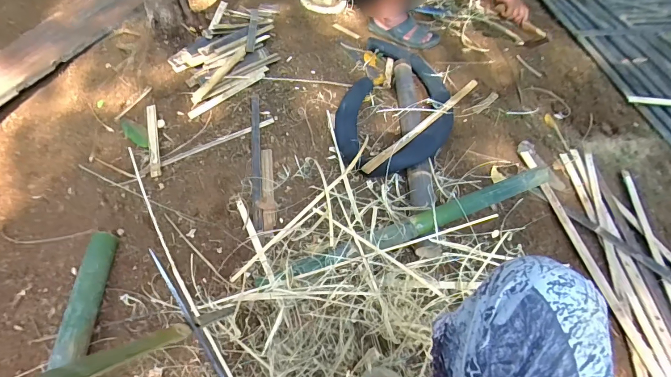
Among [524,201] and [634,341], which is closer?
[634,341]

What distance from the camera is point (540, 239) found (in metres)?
0.914

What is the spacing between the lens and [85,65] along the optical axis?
1.169 metres

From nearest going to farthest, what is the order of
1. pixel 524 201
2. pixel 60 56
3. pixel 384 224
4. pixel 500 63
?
1. pixel 384 224
2. pixel 524 201
3. pixel 60 56
4. pixel 500 63

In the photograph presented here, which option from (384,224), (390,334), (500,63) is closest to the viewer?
(390,334)

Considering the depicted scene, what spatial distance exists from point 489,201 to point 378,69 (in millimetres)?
676

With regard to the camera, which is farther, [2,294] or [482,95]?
[482,95]

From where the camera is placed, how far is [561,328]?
0.358 metres

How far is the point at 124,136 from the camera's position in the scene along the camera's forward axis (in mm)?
1004

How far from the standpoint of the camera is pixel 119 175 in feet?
3.057

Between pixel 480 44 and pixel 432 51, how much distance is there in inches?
9.81

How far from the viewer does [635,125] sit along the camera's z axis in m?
1.263

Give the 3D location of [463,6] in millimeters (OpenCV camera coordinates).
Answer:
(608, -870, 1672)

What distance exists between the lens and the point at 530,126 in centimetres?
119.0

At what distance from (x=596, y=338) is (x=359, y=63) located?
1141 millimetres

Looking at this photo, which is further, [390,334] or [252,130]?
[252,130]

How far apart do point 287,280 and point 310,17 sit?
114.7cm

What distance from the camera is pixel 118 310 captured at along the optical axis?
2.453 ft

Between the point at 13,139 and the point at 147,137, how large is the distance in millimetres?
391

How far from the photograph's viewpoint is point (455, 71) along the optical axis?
1.360m

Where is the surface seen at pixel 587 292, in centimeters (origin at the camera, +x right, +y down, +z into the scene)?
(26.4, 10.9, 36.8)

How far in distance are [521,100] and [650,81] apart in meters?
0.664

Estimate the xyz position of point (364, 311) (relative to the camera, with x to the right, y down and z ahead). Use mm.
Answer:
(63, 263, 754)
